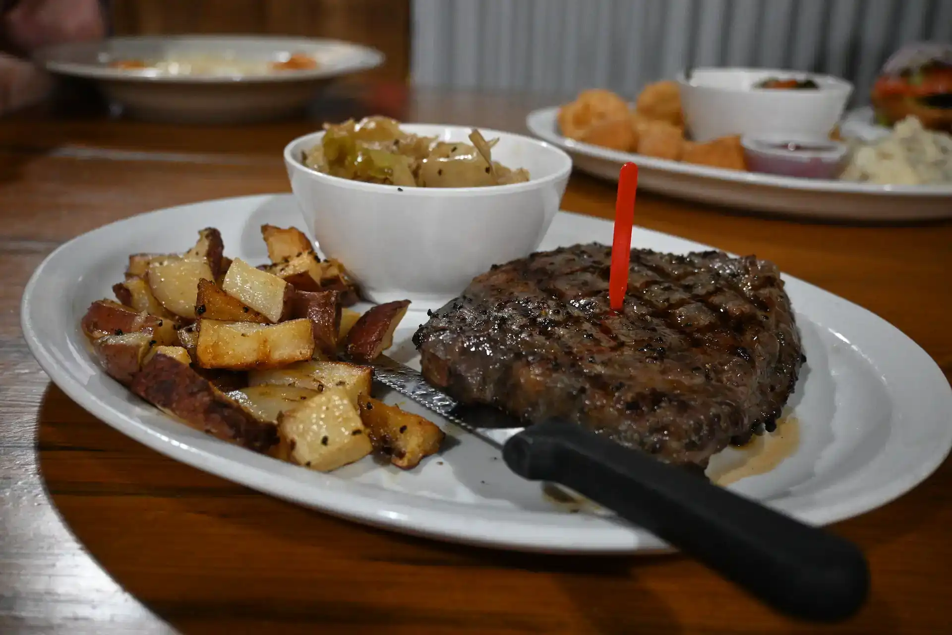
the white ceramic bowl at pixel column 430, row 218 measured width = 10.9 cm
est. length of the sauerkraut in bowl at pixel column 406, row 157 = 10.1 cm
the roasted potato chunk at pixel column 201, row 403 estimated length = 4.8 cm
